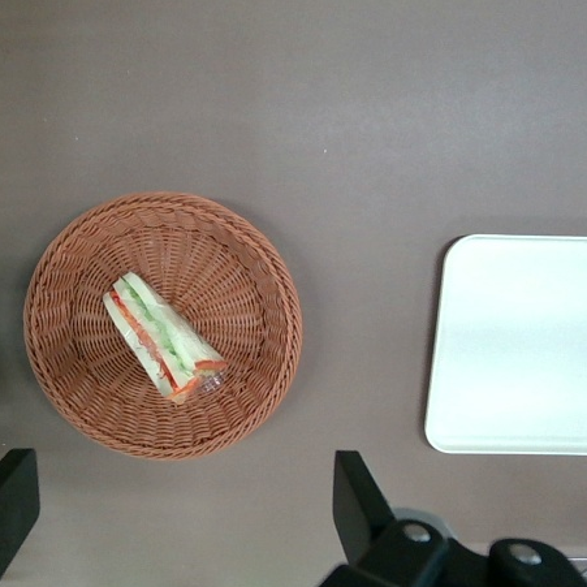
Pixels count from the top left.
To be level with the round reddish-brown wicker basket @ column 67, row 289, the gripper must still advance 39.4 cm.
To line the gripper up with the round reddish-brown wicker basket @ column 67, row 289, it needs to move 16.1 cm left.
